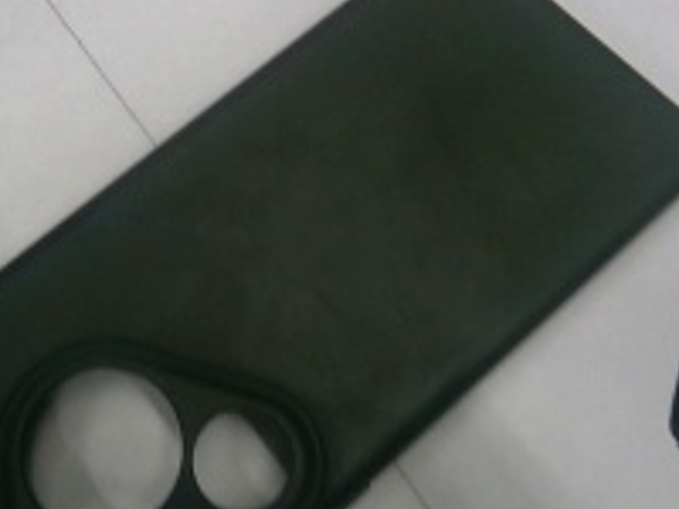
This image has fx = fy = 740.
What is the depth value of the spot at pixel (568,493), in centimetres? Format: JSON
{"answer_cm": 14.6}
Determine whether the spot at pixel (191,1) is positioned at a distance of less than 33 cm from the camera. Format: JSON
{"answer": true}
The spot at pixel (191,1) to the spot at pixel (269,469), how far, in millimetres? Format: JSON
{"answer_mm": 107}
